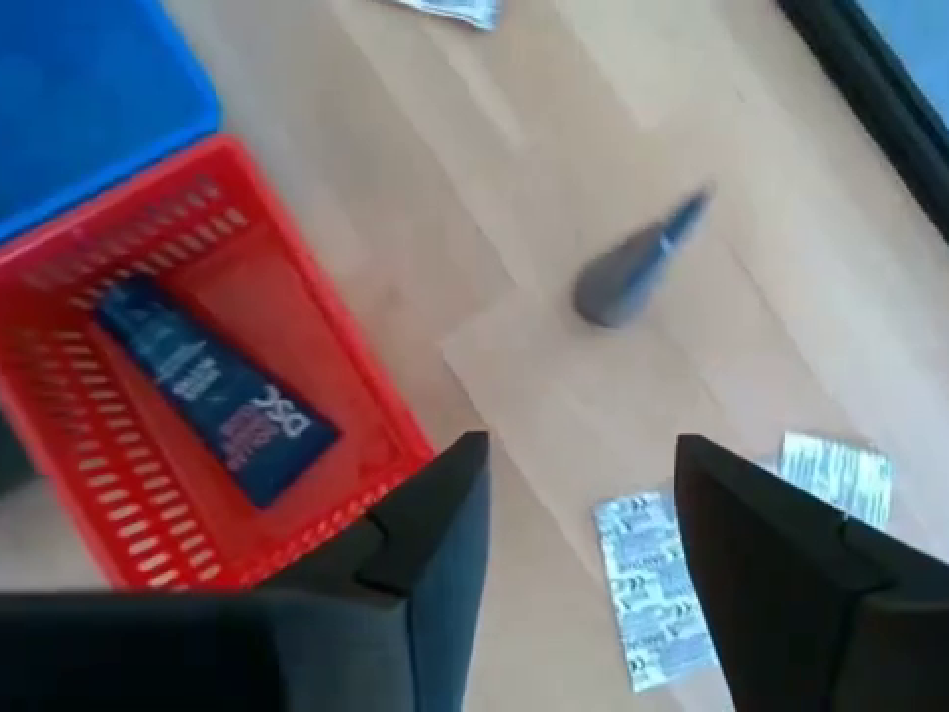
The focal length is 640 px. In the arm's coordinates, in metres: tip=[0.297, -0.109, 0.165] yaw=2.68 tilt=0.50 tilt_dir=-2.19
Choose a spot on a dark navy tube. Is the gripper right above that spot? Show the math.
Dark navy tube: at (258, 426)
Where the gripper would land: (518, 445)
Offset right in the image ≈ -0.107 m
Offset up in the image ≈ 0.007 m
Image right, in the arm's axes = (cos(yaw), sin(yaw)) = (cos(2.68), sin(2.68)) = (-0.895, 0.445)
Image up, in the arm's axes = (-sin(yaw), cos(yaw)) = (-0.445, -0.895)
Move = offset right × image right + offset up × image up = -0.107 × (-0.895, 0.445) + 0.007 × (-0.445, -0.895) = (0.093, -0.054) m
Goal = tip + move = (0.297, -0.109) + (0.093, -0.054) = (0.390, -0.163) m
Length of the move = √(0.093² + (-0.054)²) = 0.108 m
Lined up (within 0.02 m)? 0.108 ≥ 0.02, so no
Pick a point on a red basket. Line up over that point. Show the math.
Red basket: at (190, 226)
Where the gripper would land: (518, 445)
Offset right in the image ≈ -0.132 m
Offset up in the image ≈ 0.083 m
Image right, in the arm's axes = (cos(yaw), sin(yaw)) = (cos(2.68), sin(2.68)) = (-0.895, 0.445)
Image up, in the arm's axes = (-sin(yaw), cos(yaw)) = (-0.445, -0.895)
Move = offset right × image right + offset up × image up = -0.132 × (-0.895, 0.445) + 0.083 × (-0.445, -0.895) = (0.081, -0.133) m
Goal = tip + move = (0.297, -0.109) + (0.081, -0.133) = (0.378, -0.242) m
Length of the move = √(0.081² + (-0.133)²) = 0.156 m
Lined up to begin with (within 0.02 m)? 0.156 ≥ 0.02, so no
